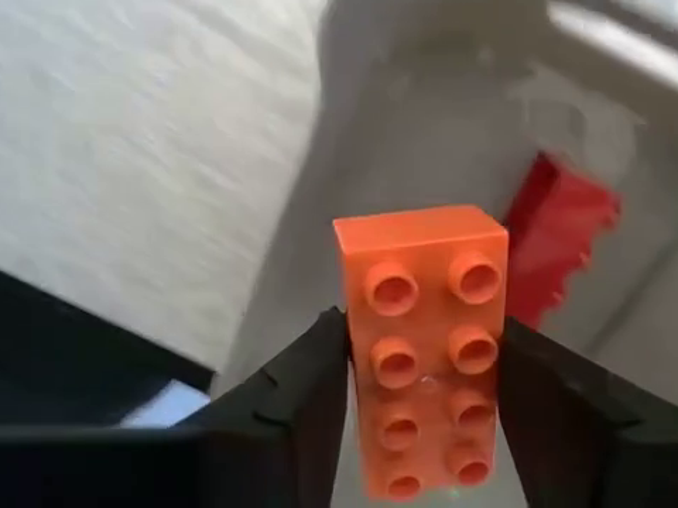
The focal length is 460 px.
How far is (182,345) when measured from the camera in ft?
0.73

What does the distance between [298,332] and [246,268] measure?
0.120ft

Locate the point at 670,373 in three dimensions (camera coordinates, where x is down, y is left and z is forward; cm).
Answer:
(5.1, -14.1, 18.3)

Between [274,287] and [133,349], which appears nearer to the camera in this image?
[274,287]

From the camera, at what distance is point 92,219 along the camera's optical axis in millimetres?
203

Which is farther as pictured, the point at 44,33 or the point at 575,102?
the point at 44,33

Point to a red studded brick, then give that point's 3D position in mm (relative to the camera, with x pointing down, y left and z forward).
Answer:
(561, 225), at (-10, -74, 146)

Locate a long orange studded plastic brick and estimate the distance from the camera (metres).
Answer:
[425, 339], 0.090 metres

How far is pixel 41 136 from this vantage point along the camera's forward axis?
0.19 m

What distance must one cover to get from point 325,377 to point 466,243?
3.5cm

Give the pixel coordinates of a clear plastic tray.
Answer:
(663,325)

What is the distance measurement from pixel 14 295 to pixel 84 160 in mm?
84

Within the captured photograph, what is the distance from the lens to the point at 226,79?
169mm

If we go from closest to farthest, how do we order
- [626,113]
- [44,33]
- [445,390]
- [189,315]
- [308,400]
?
[308,400]
[445,390]
[626,113]
[44,33]
[189,315]

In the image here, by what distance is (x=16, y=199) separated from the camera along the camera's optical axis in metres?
0.20

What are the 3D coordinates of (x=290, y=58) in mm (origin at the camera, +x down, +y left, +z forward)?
(-68, 17, 162)

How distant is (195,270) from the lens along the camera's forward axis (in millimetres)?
204

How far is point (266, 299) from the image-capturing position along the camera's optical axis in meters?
0.20

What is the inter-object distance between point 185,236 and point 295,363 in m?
0.14

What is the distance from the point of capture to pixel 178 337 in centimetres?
22.1
